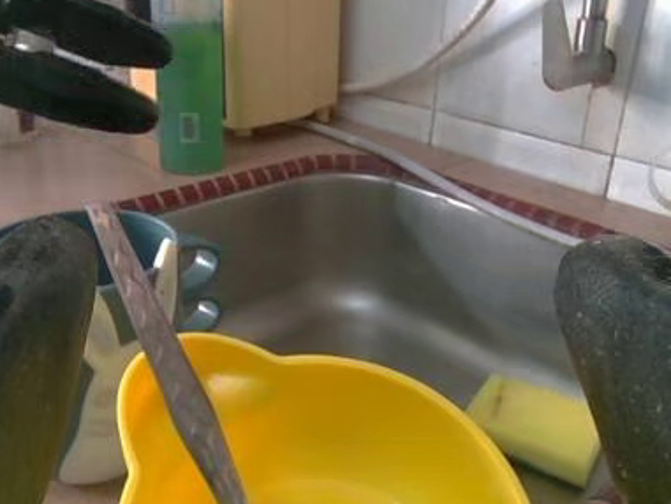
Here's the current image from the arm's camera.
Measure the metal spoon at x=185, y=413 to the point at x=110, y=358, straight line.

6.5cm

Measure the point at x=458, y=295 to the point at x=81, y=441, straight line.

44.2cm

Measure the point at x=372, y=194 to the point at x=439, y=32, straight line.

17.8cm

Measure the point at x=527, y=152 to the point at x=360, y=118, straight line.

21.4cm

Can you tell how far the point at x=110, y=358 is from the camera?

25.4cm

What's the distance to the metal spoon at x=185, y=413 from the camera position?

20.3cm

